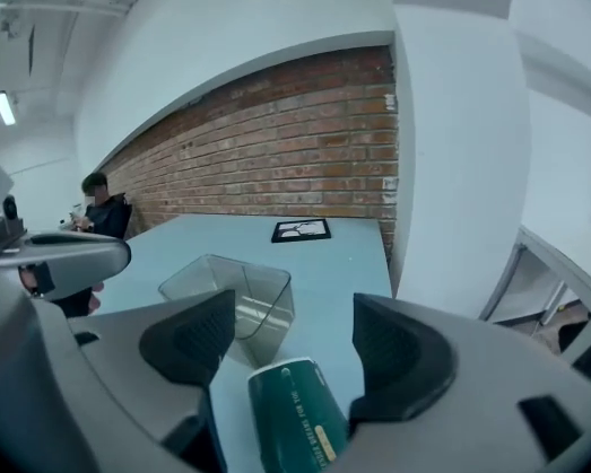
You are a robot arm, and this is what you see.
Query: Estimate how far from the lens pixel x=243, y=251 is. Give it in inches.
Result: 22.2 inches
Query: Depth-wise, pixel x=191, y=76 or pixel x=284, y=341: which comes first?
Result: pixel x=284, y=341
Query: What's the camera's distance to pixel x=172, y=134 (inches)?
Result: 33.3 inches
